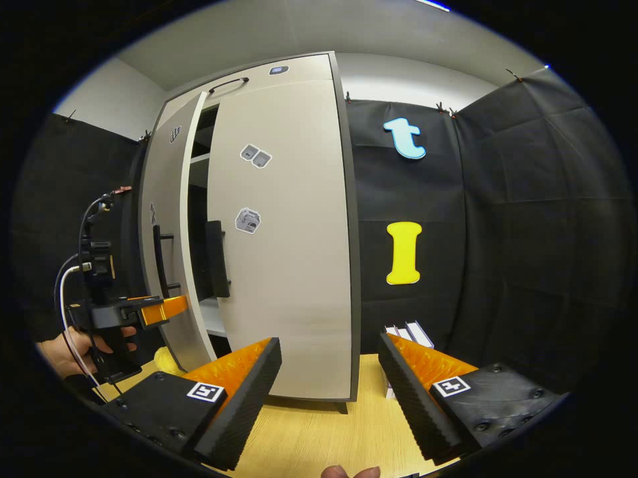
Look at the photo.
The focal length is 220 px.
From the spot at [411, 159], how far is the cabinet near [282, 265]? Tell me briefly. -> I get 87 cm.
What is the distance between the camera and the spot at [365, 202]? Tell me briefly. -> Its depth is about 90 cm.
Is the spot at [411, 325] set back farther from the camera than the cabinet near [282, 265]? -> Yep.
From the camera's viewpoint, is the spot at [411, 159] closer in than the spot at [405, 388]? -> Nope.
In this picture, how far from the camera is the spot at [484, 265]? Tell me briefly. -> 72 cm or so.
